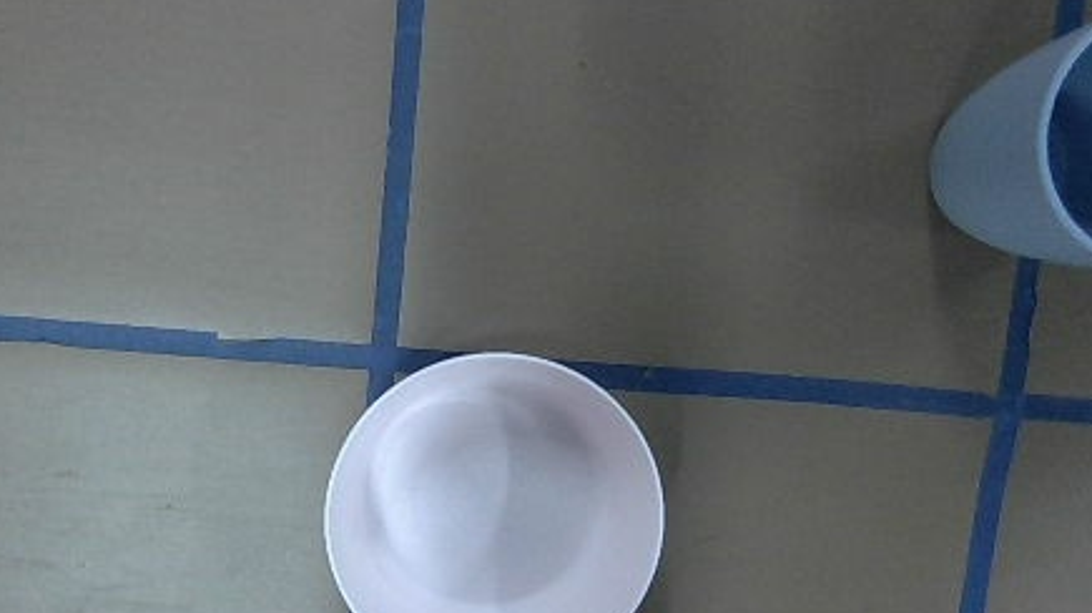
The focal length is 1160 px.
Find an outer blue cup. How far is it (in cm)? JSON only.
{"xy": [1030, 194], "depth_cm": 34.4}
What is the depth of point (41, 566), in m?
0.457
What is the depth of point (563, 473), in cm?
44.4
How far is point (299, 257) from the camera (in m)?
0.438
